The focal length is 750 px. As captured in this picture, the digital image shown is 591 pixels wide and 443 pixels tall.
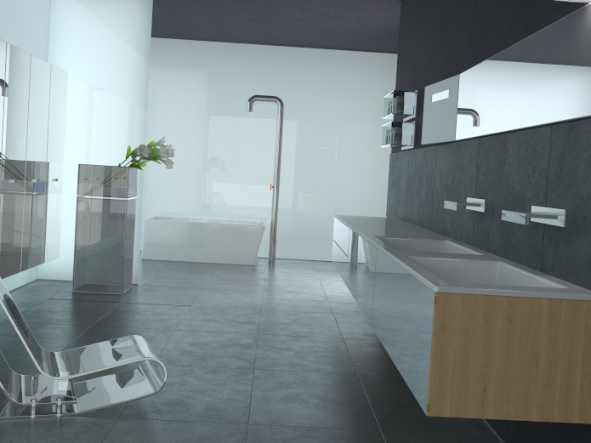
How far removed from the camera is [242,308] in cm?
842

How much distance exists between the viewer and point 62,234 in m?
9.55

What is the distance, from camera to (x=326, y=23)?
11.1 meters

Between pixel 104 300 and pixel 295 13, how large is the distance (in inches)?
191

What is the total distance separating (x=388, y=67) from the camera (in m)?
13.3

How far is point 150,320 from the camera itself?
7.49m

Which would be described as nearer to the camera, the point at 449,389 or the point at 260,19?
the point at 449,389

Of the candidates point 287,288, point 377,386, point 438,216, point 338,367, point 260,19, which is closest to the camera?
point 377,386

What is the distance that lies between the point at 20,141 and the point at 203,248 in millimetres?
5102

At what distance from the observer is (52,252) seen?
879 cm

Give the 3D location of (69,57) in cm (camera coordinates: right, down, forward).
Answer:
(-283, -205, 941)

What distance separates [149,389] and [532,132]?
9.18 feet

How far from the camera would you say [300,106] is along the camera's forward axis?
13329mm

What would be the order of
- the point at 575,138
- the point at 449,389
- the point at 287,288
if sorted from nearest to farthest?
the point at 449,389, the point at 575,138, the point at 287,288

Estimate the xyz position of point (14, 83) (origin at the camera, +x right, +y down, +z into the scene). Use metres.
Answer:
(-2.67, -1.31, 7.17)

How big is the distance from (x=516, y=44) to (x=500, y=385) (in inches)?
88.6

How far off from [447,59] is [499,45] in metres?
1.59

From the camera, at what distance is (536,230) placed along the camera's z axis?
13.4ft

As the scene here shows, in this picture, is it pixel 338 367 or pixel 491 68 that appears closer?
pixel 491 68

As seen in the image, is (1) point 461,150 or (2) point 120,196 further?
(2) point 120,196

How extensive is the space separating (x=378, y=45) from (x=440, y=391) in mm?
10202

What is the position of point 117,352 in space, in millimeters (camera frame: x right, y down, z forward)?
(-1142, 841, 4884)

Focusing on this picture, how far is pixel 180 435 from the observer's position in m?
4.32
